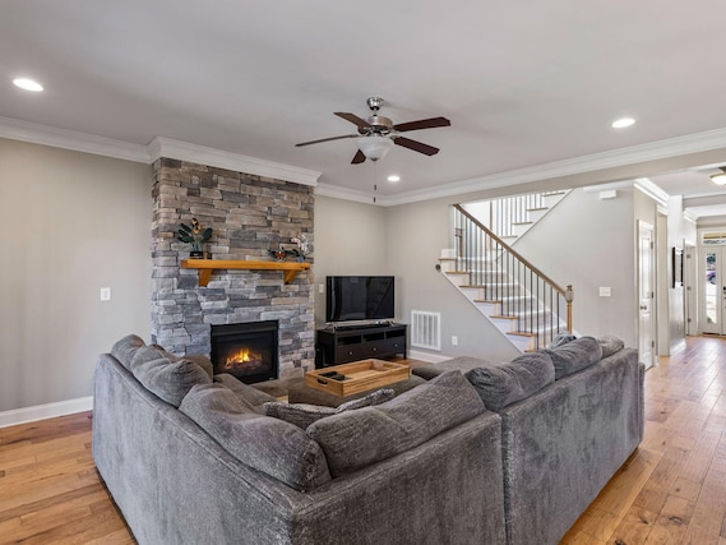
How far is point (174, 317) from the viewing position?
4006 millimetres

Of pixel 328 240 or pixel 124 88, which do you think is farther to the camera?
pixel 328 240

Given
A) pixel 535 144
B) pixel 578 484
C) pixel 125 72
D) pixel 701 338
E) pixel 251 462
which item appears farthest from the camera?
pixel 701 338

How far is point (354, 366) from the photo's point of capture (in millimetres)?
3749

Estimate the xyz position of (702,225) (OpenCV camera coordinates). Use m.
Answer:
(7.37, -1.02, 8.67)

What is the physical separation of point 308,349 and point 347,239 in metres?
1.89

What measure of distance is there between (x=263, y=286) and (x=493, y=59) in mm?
3312

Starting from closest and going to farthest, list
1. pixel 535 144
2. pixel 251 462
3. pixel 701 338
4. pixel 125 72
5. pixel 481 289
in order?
pixel 251 462
pixel 125 72
pixel 535 144
pixel 481 289
pixel 701 338

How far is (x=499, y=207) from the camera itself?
6.91 meters

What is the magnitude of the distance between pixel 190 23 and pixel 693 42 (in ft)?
9.28

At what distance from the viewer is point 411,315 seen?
6.36m

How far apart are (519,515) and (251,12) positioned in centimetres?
270

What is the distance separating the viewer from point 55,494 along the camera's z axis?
8.02 ft

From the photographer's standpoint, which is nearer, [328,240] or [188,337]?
[188,337]

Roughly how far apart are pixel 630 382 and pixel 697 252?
8028mm

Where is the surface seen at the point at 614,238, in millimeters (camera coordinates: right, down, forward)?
(3292, -450, 5224)

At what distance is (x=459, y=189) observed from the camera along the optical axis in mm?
5648

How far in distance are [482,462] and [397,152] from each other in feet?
11.0

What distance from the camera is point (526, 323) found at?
217 inches

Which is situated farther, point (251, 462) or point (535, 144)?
point (535, 144)

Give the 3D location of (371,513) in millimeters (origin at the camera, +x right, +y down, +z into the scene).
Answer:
(25, 682, 1123)

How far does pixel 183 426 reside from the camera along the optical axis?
1506mm

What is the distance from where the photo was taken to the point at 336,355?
5224 millimetres
